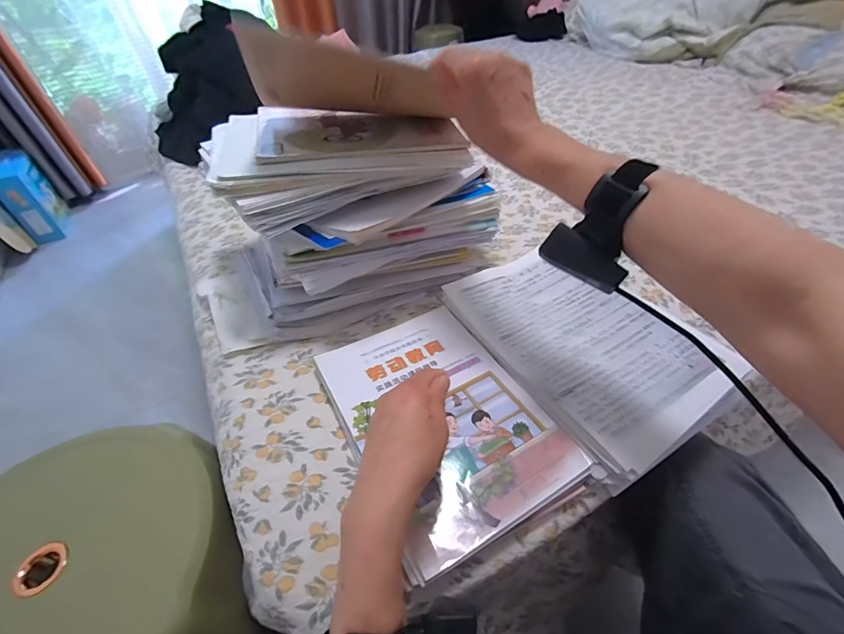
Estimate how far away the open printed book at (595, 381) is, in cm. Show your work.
Edge pixels: (480, 271), (678, 448)
Real span ~ 32.2 cm
Span in pixels = sqrt((678 - 480)**2 + (448 - 271)**2) = 266 px
Focal length ~ 390 px
Distance from the camera = focal length * real span / span in pixels = 390 * 32.2 / 266 = 47.2 cm
